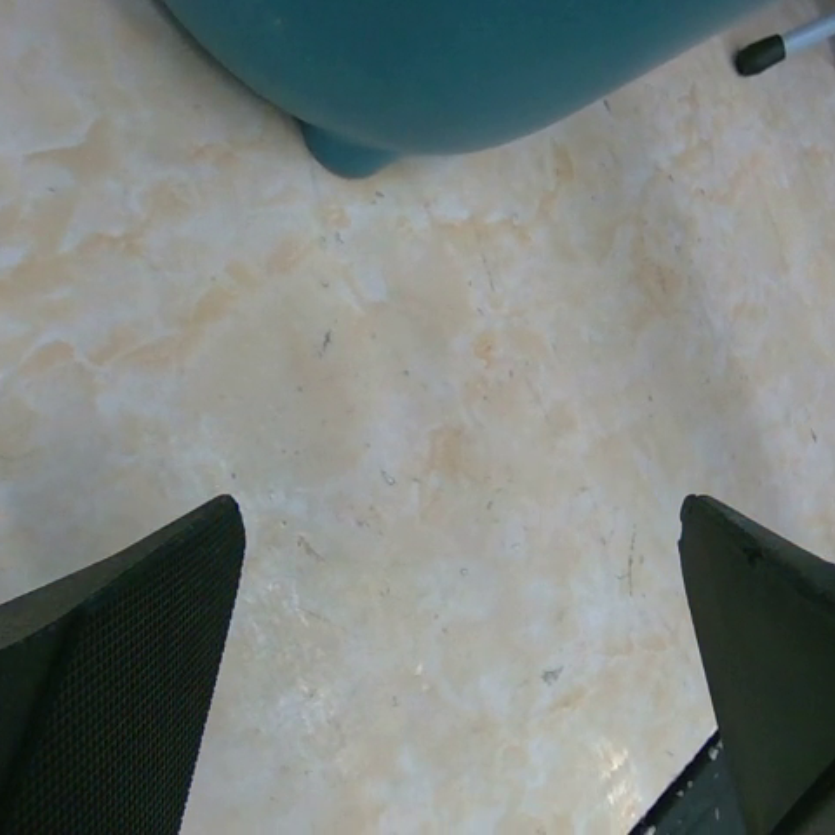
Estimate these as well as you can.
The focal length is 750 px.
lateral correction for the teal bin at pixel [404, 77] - left
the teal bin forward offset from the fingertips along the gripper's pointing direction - 12.5cm
